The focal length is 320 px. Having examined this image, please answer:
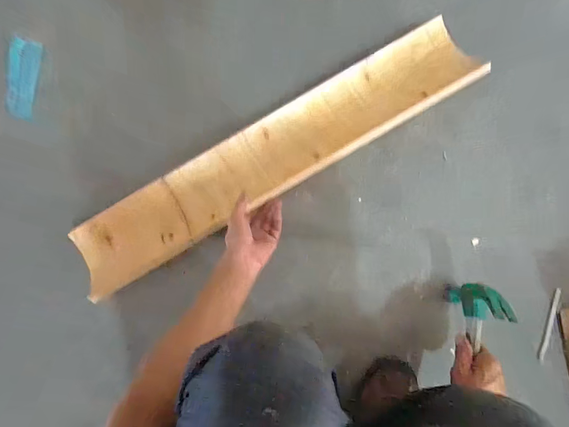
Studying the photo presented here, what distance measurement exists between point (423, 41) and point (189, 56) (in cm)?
51.2

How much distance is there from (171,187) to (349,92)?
0.376m

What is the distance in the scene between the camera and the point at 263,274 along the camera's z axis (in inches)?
22.83

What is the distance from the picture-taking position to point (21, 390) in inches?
17.53

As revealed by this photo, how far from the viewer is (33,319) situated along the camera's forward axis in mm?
449

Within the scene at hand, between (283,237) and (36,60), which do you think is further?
(36,60)

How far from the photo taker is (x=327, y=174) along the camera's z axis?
592mm

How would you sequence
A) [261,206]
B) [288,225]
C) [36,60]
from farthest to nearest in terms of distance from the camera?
1. [36,60]
2. [288,225]
3. [261,206]

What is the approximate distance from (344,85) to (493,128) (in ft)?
0.949

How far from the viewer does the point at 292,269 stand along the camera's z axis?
589 millimetres

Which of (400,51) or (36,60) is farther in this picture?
(36,60)

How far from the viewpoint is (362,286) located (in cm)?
58.5

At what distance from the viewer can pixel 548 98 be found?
67.6 centimetres

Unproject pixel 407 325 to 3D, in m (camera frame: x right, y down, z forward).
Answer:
(0.218, 0.198, 0.570)

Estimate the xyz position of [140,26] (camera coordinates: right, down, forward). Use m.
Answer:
(-0.307, -0.399, 0.690)

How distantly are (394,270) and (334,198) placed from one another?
16.8 cm

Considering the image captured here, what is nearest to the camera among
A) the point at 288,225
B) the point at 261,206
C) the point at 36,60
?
the point at 261,206

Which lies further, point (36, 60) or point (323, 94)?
point (36, 60)

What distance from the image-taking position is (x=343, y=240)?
597 millimetres

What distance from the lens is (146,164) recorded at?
67.9cm

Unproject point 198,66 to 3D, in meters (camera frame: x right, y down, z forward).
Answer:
(-0.209, -0.356, 0.782)

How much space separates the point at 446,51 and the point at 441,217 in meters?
0.304

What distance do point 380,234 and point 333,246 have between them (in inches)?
3.45
